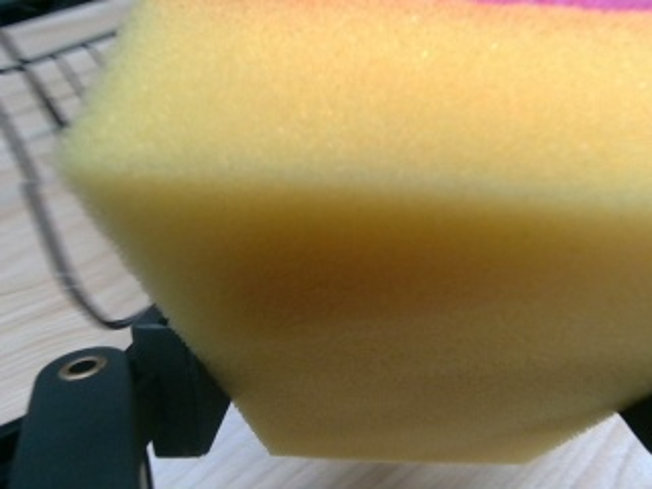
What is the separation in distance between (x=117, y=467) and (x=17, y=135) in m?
0.29

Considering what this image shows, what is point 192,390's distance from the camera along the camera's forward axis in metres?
0.08

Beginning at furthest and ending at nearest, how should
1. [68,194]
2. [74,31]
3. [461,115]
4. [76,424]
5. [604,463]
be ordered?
[74,31] → [68,194] → [604,463] → [76,424] → [461,115]

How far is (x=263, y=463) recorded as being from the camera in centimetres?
16.3

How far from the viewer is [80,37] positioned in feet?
1.11

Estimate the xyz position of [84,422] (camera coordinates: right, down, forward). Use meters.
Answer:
(-0.031, 0.023, 0.059)

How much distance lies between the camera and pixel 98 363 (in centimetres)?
7.1

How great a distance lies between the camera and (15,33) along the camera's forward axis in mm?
345

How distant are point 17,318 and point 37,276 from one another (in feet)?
0.07

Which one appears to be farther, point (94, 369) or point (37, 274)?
point (37, 274)

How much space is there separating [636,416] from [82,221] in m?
0.24

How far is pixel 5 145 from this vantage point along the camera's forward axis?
27.3 centimetres

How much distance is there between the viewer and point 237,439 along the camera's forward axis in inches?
6.63

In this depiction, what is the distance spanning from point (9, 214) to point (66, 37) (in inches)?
6.67

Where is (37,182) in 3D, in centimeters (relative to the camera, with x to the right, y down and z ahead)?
(-15.5, -3.4, 25.3)

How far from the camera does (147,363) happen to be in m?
0.08

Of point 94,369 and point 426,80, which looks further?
point 94,369
